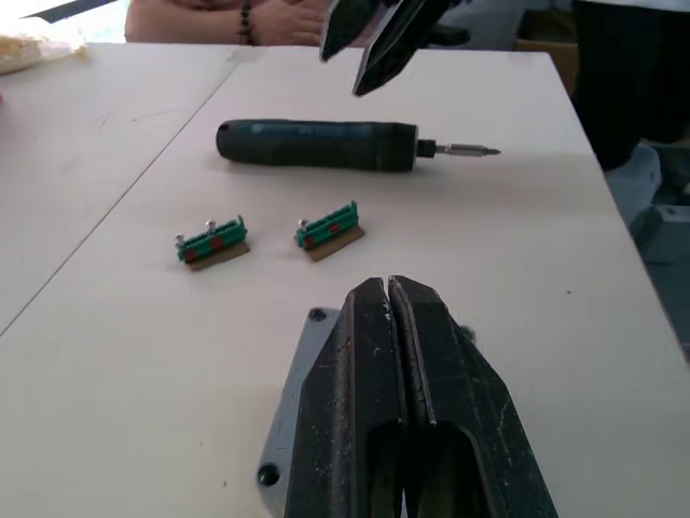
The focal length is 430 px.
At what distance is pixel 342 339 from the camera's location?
2.82 inches

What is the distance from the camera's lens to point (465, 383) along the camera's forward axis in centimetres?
6.2

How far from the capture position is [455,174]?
0.35 meters

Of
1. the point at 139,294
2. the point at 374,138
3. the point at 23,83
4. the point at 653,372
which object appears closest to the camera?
the point at 653,372

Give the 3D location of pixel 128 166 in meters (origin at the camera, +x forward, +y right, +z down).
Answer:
(0.386, -0.199, -0.083)

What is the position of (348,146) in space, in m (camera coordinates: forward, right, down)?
(0.338, 0.003, -0.089)

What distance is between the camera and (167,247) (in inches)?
11.95

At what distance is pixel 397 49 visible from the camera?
23.9 centimetres

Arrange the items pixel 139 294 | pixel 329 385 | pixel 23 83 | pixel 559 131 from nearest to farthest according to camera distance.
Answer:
pixel 329 385 → pixel 139 294 → pixel 559 131 → pixel 23 83

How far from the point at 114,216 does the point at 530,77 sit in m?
0.48

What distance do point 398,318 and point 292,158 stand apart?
0.978 feet

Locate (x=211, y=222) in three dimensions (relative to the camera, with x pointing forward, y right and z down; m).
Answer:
(0.284, -0.089, -0.023)

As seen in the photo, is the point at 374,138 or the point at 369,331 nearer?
the point at 369,331

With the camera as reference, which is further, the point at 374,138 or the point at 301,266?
the point at 374,138

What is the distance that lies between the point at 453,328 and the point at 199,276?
240 millimetres

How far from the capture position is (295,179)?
0.35 metres

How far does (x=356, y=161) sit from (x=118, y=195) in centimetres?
20.2

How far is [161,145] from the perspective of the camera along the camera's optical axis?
1.346ft

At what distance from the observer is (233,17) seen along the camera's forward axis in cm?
76.7

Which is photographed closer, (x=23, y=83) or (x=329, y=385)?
(x=329, y=385)

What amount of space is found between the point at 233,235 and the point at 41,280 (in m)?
0.14

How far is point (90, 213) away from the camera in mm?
339

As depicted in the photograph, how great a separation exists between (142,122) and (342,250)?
299mm
